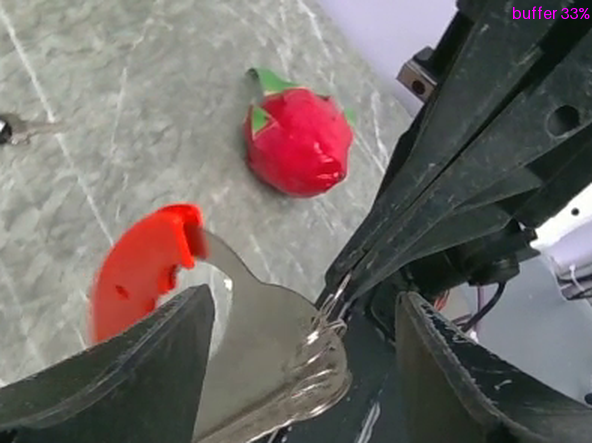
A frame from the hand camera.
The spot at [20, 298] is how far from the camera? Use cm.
38.0 centimeters
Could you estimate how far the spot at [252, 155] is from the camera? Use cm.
52.7 centimeters
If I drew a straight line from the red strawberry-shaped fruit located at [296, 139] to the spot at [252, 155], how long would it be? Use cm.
5.1 centimeters
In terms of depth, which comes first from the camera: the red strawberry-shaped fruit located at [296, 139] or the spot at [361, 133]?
the red strawberry-shaped fruit located at [296, 139]
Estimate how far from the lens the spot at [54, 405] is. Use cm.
7.7 centimeters
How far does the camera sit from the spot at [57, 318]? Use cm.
38.9 centimeters
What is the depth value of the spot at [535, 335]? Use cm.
75.3 centimeters
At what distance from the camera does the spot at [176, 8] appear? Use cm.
59.4 centimeters
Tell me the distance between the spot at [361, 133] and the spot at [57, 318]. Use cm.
43.0 centimeters
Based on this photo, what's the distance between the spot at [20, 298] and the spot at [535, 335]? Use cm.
62.4 centimeters
